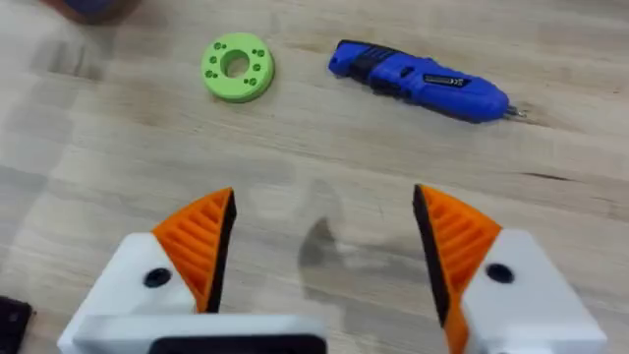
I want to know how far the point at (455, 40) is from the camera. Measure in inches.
I'd estimate 17.5 inches.
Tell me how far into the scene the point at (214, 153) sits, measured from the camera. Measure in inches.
It's about 17.6 inches away.
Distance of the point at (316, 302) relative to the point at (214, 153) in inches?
8.5 inches or so.
